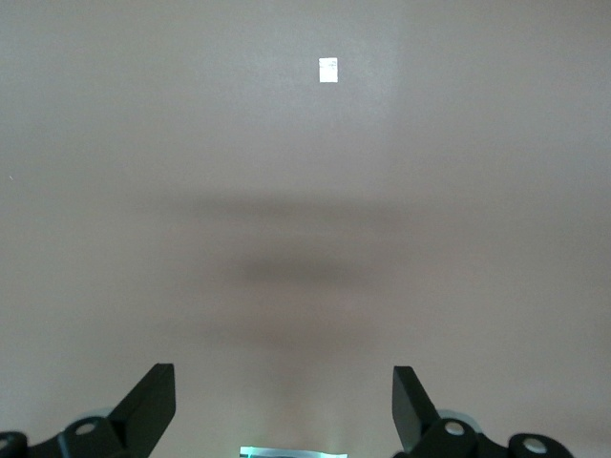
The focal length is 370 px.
Query: Depth ordering question: point (x=329, y=330) in front of point (x=167, y=120) relative to the camera? Return a boolean.
Result: false
Query: The small white tag at (x=329, y=70) — depth? I need it in meters.
Result: Relative to the camera, the small white tag at (x=329, y=70) sits at a depth of 0.491 m.
Query: Tell me if point (x=440, y=299) is beyond 1 m from the camera. Return a boolean.
Result: false
Query: What distance separates point (x=202, y=235) from the small white tag at (x=329, y=70)? I need it in meters.
Result: Point (x=202, y=235) and the small white tag at (x=329, y=70) sit about 0.296 m from each other.
